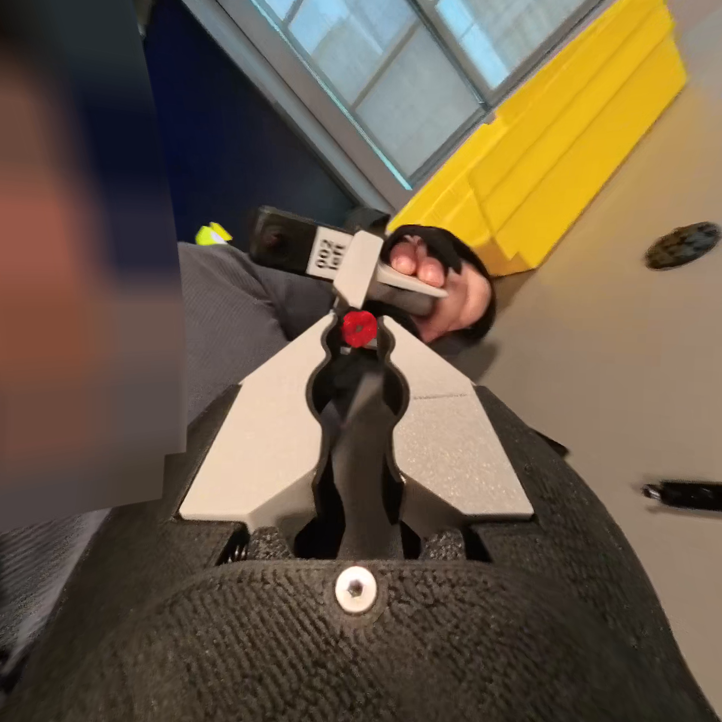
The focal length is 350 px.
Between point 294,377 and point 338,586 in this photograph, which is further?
point 294,377

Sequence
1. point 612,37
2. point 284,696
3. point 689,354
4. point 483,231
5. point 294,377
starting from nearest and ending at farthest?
point 284,696
point 294,377
point 689,354
point 612,37
point 483,231

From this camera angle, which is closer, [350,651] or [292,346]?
[350,651]

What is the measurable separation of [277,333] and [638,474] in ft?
1.10

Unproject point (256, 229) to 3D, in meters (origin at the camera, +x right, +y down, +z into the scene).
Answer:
(-0.079, -0.099, 0.255)

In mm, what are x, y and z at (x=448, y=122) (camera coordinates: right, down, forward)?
(616, -1684, 2387)

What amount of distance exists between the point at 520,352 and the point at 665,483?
0.12 meters

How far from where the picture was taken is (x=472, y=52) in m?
2.14

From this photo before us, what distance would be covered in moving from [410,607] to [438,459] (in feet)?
0.10

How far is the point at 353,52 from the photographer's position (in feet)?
7.51

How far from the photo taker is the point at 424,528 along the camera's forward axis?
0.07 m

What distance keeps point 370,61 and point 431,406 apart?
9.911 feet

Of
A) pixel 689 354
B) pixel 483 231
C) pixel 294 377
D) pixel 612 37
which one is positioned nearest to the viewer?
pixel 294 377

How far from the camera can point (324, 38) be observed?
228.1 centimetres

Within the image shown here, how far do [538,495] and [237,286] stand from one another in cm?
38.8

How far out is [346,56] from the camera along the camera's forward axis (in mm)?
2313

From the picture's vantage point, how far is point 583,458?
0.496 feet

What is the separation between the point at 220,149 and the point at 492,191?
141.5 cm

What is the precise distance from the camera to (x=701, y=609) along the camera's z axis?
97mm

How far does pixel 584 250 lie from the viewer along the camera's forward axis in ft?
0.86

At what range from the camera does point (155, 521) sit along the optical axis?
64 millimetres

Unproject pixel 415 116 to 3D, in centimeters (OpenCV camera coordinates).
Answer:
(38.7, -175.2, 241.1)

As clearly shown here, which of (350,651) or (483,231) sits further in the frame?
(483,231)
